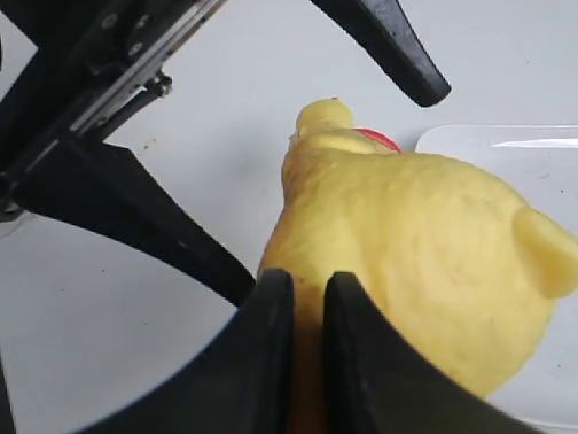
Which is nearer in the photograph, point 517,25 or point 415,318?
point 415,318

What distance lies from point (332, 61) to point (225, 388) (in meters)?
0.471

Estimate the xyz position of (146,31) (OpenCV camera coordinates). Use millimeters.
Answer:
(-39, -51, 153)

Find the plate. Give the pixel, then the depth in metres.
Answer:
[577,159], 0.454 metres

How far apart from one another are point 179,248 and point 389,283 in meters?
0.066

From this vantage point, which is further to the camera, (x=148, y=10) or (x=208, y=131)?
(x=208, y=131)

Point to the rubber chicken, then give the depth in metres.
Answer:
[419,263], 0.133 metres

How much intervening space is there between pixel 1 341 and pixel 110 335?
0.067 metres

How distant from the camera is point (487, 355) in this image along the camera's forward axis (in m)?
0.136

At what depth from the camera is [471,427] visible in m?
0.062

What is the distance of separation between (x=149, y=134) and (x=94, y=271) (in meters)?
0.125

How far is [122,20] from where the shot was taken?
15.0cm

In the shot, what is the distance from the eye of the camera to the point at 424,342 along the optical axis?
5.20 inches

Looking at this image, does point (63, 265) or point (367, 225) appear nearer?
point (367, 225)

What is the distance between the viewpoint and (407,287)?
5.20 inches

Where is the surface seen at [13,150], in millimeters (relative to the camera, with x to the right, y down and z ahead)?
(-81, -19, 168)

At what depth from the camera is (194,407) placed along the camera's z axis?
0.067m

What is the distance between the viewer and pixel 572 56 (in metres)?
0.517

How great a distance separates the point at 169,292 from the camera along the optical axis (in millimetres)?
392
